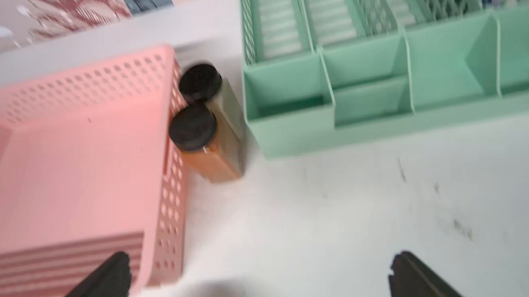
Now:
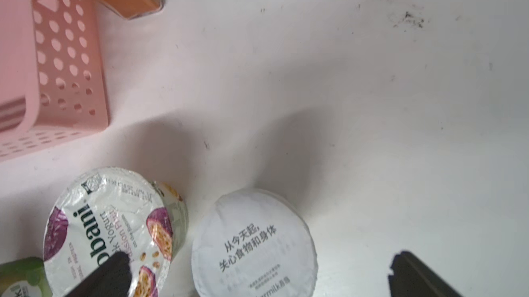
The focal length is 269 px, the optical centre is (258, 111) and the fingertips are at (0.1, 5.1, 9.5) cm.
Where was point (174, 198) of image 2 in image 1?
out of view
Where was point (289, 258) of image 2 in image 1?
out of view
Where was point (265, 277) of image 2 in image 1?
out of view
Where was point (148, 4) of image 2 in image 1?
[232, 176]
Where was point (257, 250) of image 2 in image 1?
out of view
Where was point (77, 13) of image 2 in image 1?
[178, 177]
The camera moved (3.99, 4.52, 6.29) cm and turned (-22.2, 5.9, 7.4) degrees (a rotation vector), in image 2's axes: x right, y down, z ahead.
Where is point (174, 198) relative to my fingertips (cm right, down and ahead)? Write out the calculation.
Same point in image 1: out of view, so can't triangulate
Estimated depth ~ 20.8 cm
Right of the camera ~ -6.5 cm
Down from the camera ~ 6.3 cm
Offset = (right, down, depth) - fingertips = (-6.5, 6.3, 20.8) - (0.1, 5.1, 9.5) = (-6.6, 1.2, 11.3) cm
Would the fingertips close on that exact spot? no
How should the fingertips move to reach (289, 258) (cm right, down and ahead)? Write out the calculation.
Same point in image 1: out of view, so can't triangulate
Estimated depth ~ 14.2 cm
Right of the camera ~ 1.7 cm
Down from the camera ~ 7.3 cm
Offset = (right, down, depth) - fingertips = (1.7, 7.3, 14.2) - (0.1, 5.1, 9.5) = (1.6, 2.2, 4.7) cm
Would the fingertips close on that exact spot? no
